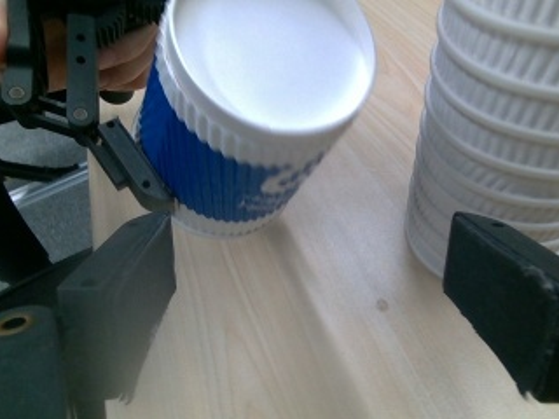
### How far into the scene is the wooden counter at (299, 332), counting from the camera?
0.196 m

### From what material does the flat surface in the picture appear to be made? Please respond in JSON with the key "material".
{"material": "wood"}

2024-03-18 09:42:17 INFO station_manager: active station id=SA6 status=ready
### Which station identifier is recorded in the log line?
The recorded station identifier is SA6.

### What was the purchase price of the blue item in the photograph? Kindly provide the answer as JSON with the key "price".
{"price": "cannot be determined from the photograph"}

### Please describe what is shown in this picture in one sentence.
The picture shows a blue and white ribbed cup held upside down by a black mechanical gripper above a light wooden surface, with a stack of white ribbed cups at the right and dark gripper jaws in the foreground.

